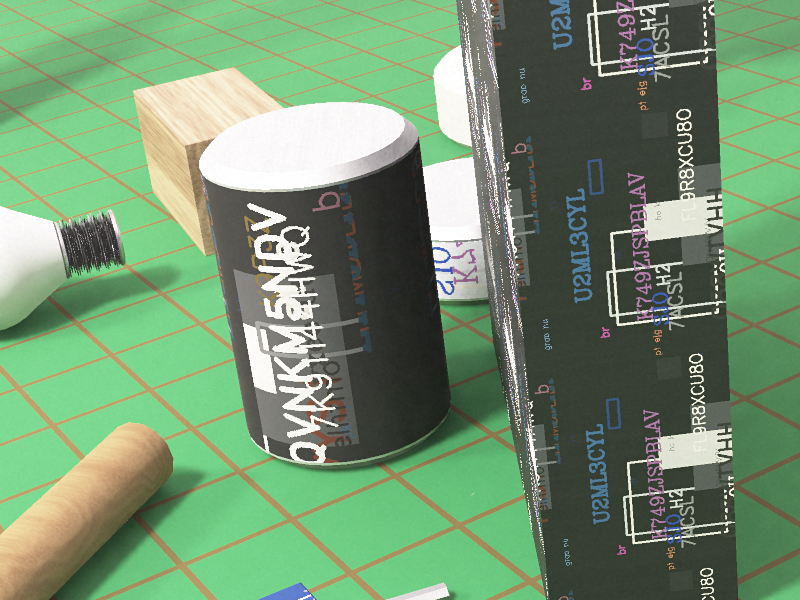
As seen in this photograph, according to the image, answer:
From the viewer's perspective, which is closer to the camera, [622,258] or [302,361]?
[622,258]

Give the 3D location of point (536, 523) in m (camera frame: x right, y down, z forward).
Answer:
(0.040, 0.066, 0.487)

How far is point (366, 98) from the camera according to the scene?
932 mm

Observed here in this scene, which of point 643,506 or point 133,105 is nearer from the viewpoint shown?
point 643,506

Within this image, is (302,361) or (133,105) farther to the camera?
(133,105)

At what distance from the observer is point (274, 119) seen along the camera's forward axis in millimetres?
573

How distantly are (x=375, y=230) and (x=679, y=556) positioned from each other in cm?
14.6

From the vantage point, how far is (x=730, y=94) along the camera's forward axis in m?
0.866

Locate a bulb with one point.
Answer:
[49, 257]

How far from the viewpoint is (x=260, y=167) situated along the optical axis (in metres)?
0.531

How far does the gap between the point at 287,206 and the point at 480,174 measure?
0.076 metres

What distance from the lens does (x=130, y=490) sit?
0.543 m

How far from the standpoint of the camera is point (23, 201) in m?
0.849

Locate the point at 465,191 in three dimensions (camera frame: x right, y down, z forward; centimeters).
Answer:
(2.7, -4.5, 69.3)

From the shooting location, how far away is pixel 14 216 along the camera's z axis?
0.694m

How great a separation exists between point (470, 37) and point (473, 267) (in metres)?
0.165

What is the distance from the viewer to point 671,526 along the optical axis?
18.12 inches

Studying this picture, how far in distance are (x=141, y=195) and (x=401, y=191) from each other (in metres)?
0.325
